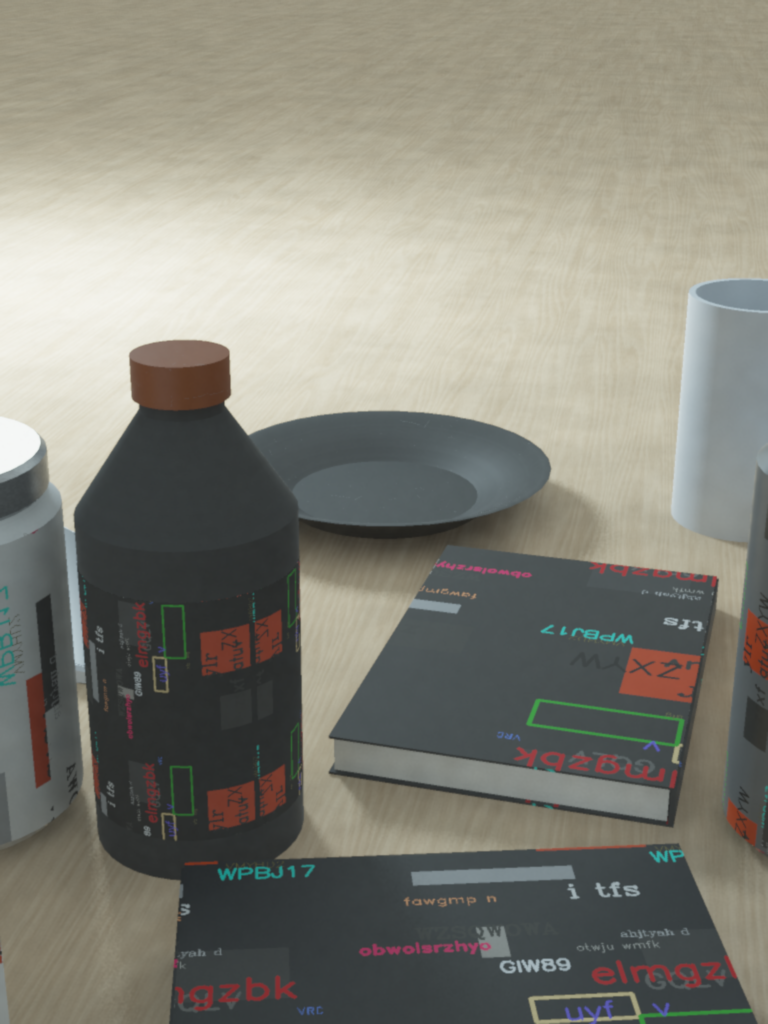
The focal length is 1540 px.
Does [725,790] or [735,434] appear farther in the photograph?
[735,434]

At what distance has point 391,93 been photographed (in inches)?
92.91

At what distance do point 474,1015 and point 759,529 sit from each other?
0.173 metres

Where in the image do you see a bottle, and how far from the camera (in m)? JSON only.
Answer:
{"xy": [191, 627], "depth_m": 0.455}

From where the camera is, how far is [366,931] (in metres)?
0.418

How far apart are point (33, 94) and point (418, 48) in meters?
0.958

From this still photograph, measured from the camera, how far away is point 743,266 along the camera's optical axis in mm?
1288

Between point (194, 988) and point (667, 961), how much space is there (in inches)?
4.89

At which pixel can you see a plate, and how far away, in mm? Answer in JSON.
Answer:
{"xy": [400, 470], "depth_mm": 821}

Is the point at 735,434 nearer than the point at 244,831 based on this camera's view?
No

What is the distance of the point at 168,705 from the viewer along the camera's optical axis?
465 millimetres

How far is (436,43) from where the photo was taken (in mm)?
3122

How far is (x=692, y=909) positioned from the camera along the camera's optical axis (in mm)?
428

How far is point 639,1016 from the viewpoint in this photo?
387mm

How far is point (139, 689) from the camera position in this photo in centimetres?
46.5

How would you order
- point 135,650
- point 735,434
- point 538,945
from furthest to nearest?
point 735,434 → point 135,650 → point 538,945

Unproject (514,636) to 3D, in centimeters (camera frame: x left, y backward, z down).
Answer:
(-5.2, -61.4, 5.0)

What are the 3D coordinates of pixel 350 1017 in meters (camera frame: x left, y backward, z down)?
(0.008, -0.386, 0.127)

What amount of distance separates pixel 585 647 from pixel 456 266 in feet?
2.377
